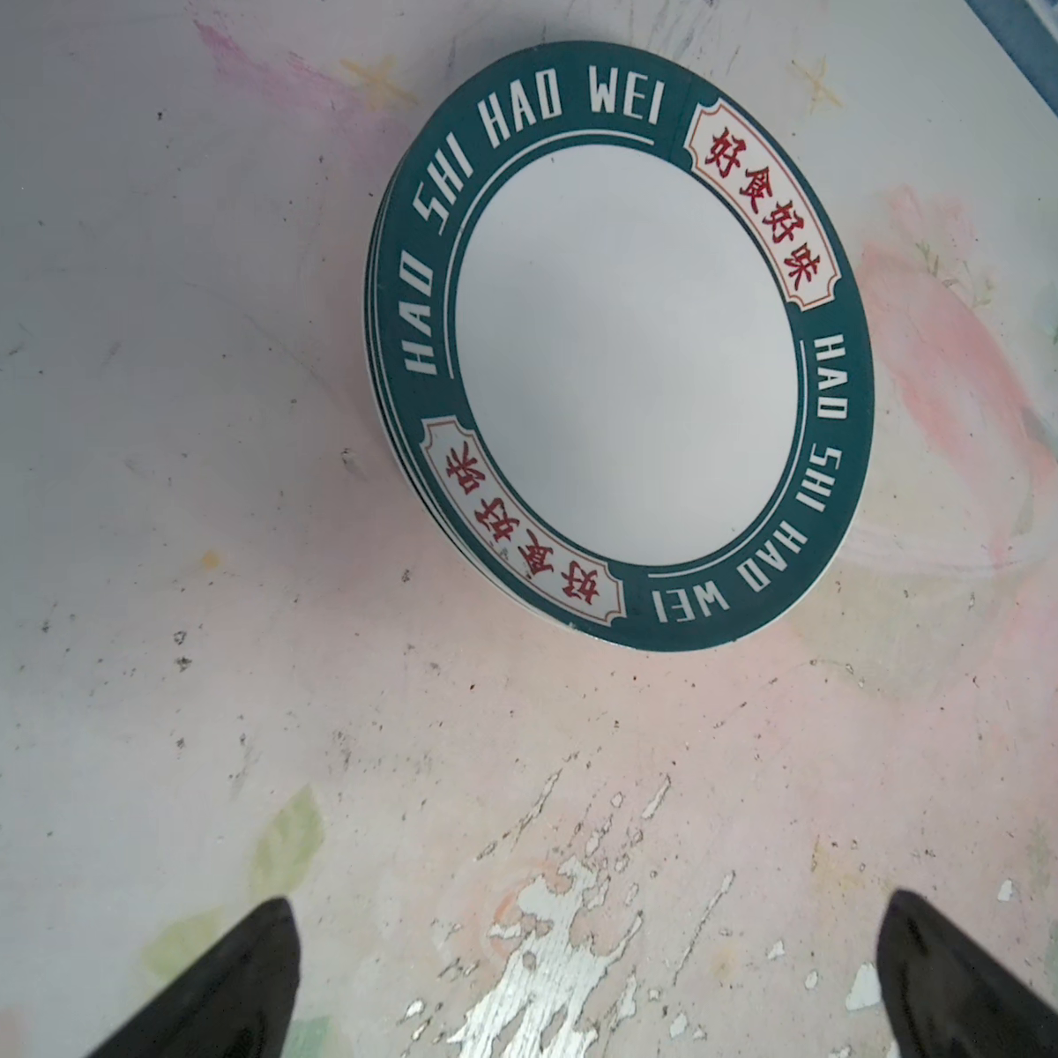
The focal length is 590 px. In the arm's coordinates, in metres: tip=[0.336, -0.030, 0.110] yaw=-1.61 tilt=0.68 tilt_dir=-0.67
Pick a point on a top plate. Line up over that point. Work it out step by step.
Top plate: pixel (622, 354)
Where the gripper would land: (438, 776)
Gap right in the image ≈ 0.061 m
Gap up in the image ≈ 0.132 m
Image right, in the arm's axes = (cos(yaw), sin(yaw)) = (cos(-1.61), sin(-1.61)) = (-0.039, -0.999)
Image up, in the arm's axes = (-sin(yaw), cos(yaw)) = (0.999, -0.039)
Move = gap right · image right + gap up · image up = 0.061 · (-0.039, -0.999) + 0.132 · (0.999, -0.039) = (0.129, -0.066) m
New position = tip + move = (0.336, -0.030) + (0.129, -0.066) = (0.465, -0.096) m
Length of the move = √(0.129² + (-0.066)²) = 0.145 m
Lined up already (within 0.02 m)? 0.145 ≥ 0.02, so no
